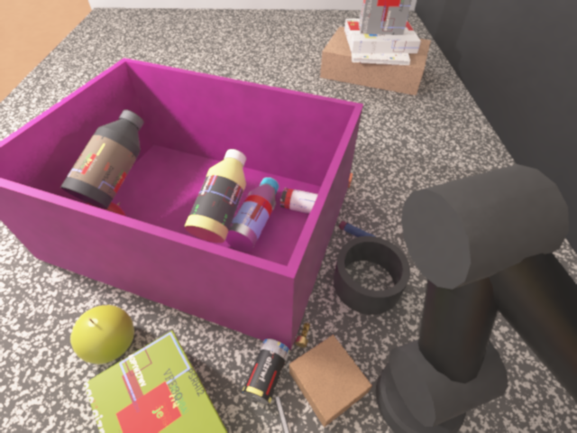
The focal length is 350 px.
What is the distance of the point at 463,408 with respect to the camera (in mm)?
294

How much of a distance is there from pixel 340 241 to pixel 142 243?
0.297m

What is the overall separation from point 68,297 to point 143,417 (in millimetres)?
237

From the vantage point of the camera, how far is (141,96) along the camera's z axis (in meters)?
0.612

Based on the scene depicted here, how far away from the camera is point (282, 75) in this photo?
893 mm

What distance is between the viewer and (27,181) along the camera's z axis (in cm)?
46.5

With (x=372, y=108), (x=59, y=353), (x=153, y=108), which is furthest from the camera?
(x=372, y=108)

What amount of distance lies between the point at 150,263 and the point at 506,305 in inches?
13.28

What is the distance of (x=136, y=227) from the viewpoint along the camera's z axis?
1.118 feet

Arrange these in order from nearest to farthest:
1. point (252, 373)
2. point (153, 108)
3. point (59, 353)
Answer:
point (252, 373) → point (59, 353) → point (153, 108)

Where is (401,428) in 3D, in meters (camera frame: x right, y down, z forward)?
(0.114, 0.214, 0.353)

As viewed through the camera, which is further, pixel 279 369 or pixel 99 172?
pixel 99 172

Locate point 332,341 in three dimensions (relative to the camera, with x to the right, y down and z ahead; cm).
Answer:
(5.1, 14.6, 41.1)

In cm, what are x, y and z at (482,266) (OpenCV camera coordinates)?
(11.5, 3.0, 20.7)

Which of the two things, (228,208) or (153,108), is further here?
(153,108)

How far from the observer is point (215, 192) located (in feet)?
1.559

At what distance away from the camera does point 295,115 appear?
53.2cm

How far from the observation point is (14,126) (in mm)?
736

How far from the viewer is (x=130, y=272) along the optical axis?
0.429 meters

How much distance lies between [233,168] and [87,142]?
0.240m

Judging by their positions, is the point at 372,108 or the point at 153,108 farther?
the point at 372,108

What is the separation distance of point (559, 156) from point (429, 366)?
0.475 m

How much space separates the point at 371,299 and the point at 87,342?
32.9 centimetres
